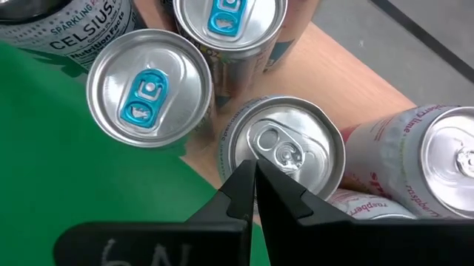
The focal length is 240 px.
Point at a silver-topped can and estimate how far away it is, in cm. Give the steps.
Position in the image: (150, 96)
Opposite edges: (86, 91), (211, 85)
Size in the image = sqrt((211 - 86)^2 + (91 - 85)^2) = 125 px
True size: about 5.1 cm
Depth = focal length * true size / size in the image = 240 * 5.1 / 125 = 9.8 cm
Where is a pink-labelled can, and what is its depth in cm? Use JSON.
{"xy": [410, 148], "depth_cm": 11.9}
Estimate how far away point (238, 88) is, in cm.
16.2
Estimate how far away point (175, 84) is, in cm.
10.2
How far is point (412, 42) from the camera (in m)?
1.344
